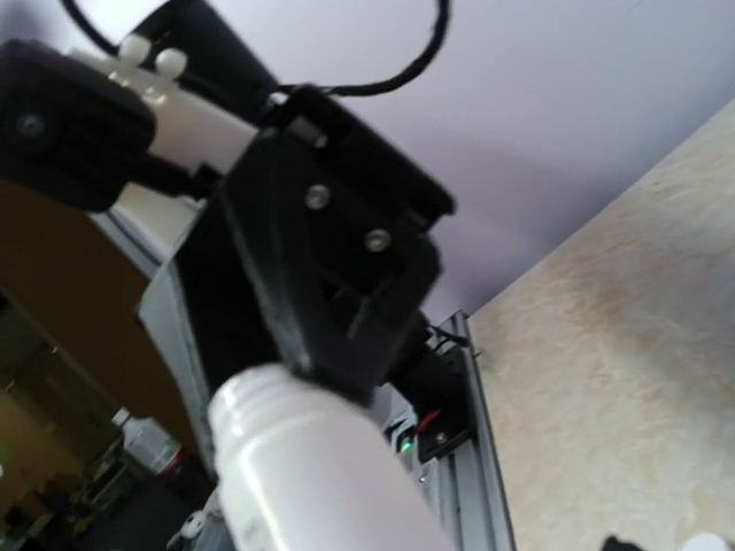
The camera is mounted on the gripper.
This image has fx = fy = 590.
How far into the scene is the surface at (x=355, y=486), counting from the camera? No need to be exact.
87 millimetres
How far away from the viewer does the surface at (x=269, y=258) sit? No need to be exact.
128 millimetres
Say how far the surface at (x=355, y=486) is from the surface at (x=546, y=225). No need to be exact.
769 millimetres
Estimate how far from the lens the surface at (x=207, y=218) is. No need to be exact.
160 millimetres
distance from camera to the surface at (x=546, y=225)? No need to be exact.
804 millimetres
